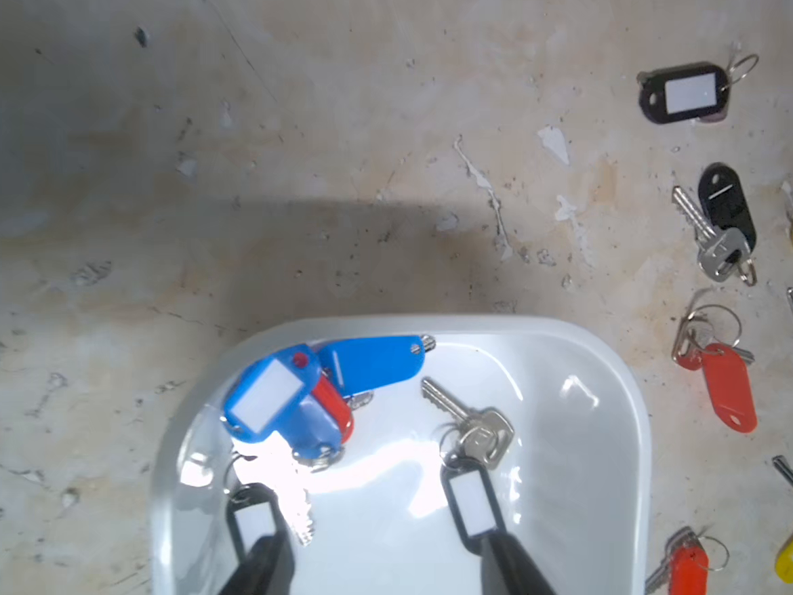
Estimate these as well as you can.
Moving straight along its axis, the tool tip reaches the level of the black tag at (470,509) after 8.8 cm.
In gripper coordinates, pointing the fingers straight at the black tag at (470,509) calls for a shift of 3.4 cm right and 9.3 cm down.
